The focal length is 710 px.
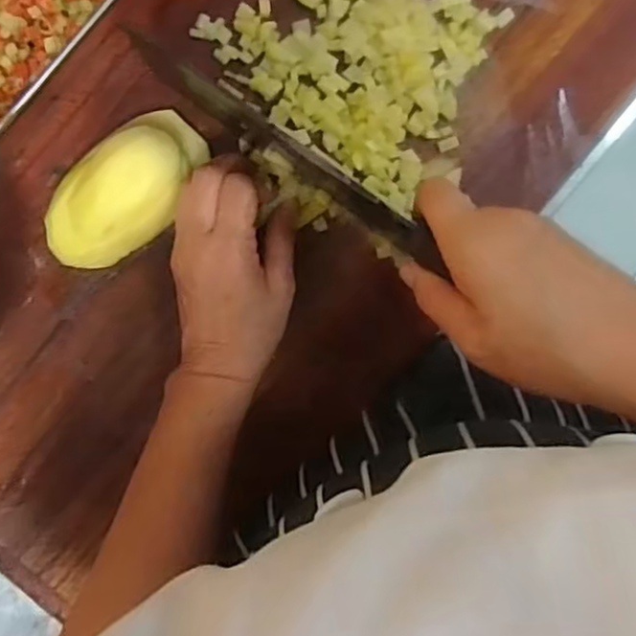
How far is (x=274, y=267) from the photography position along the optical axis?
409 millimetres

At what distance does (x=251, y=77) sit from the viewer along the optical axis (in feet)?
1.366

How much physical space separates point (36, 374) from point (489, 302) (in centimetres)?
28.4

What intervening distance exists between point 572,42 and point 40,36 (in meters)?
0.326

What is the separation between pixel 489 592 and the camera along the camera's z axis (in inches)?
8.03

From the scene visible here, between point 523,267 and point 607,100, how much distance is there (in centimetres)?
21.4

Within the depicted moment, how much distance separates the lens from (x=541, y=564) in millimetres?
207

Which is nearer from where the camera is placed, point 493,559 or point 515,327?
point 493,559

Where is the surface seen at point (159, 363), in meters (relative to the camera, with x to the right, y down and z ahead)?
(-0.101, 0.024, 0.453)

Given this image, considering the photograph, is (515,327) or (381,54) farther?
(381,54)

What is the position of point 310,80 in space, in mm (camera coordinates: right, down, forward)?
(-5, -150, 419)

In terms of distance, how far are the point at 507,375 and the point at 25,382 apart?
0.291 meters

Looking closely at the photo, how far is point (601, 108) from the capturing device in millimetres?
449

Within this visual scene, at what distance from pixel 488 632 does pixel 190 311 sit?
24.5 centimetres

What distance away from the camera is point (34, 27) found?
36.0cm

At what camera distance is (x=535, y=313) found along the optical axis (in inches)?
11.79

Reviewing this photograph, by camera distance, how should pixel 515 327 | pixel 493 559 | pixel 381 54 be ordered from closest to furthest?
1. pixel 493 559
2. pixel 515 327
3. pixel 381 54

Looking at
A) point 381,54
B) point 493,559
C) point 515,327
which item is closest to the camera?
point 493,559

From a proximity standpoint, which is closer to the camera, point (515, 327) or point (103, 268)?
point (515, 327)

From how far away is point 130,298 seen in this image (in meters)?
0.440

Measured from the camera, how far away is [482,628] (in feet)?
0.649

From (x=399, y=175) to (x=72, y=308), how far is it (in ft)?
0.722

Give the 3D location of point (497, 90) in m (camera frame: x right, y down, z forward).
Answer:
(0.115, -0.150, 0.447)
